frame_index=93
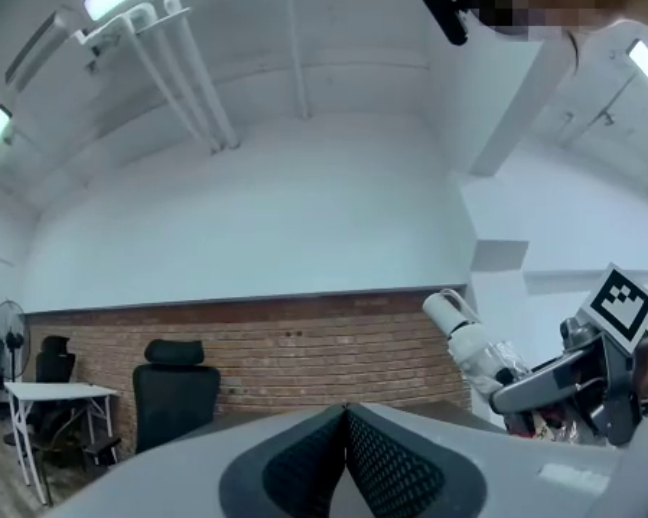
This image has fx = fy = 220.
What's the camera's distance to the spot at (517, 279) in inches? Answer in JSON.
{"estimate_in": 43}

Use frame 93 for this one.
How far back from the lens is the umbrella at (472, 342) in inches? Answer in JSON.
{"estimate_in": 8}

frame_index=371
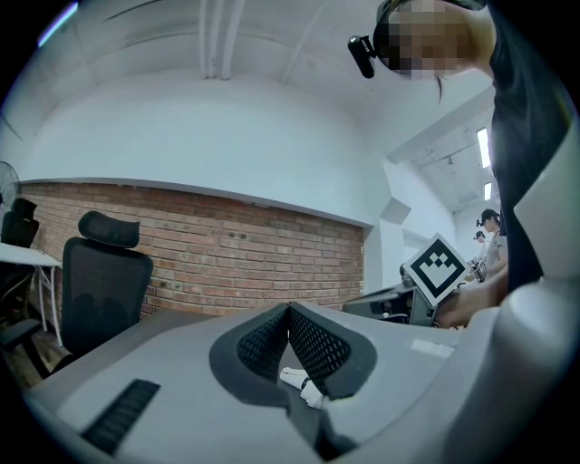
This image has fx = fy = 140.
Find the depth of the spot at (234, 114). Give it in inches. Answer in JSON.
{"estimate_in": 34}

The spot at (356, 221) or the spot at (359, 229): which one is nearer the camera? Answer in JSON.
{"estimate": "spot at (356, 221)"}

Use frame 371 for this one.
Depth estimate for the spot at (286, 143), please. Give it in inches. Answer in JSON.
{"estimate_in": 38}

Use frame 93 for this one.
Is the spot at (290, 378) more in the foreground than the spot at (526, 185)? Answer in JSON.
{"estimate": true}

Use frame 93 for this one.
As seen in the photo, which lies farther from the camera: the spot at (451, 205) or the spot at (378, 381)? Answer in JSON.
{"estimate": "spot at (451, 205)"}

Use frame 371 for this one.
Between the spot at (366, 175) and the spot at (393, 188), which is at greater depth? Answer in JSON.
{"estimate": "spot at (366, 175)"}

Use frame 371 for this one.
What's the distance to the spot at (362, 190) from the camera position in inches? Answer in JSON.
{"estimate_in": 46}

